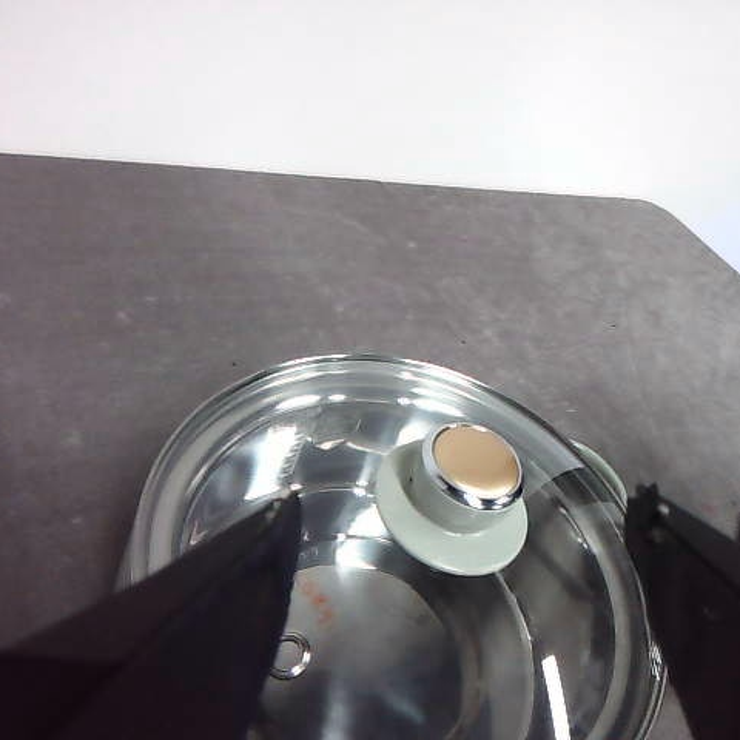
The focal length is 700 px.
so is the lid seen at column 410, row 540 left of the tool tip or what
Options: No | Yes
Yes
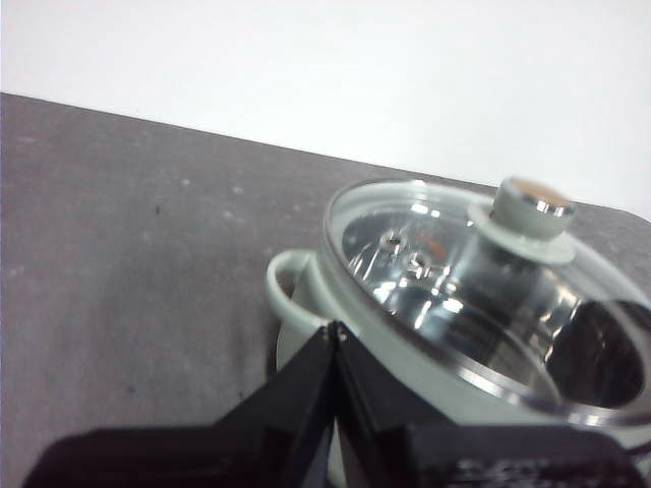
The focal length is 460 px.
so is the knob seen at column 531, row 203 left of the tool tip or what
Options: No | Yes
No
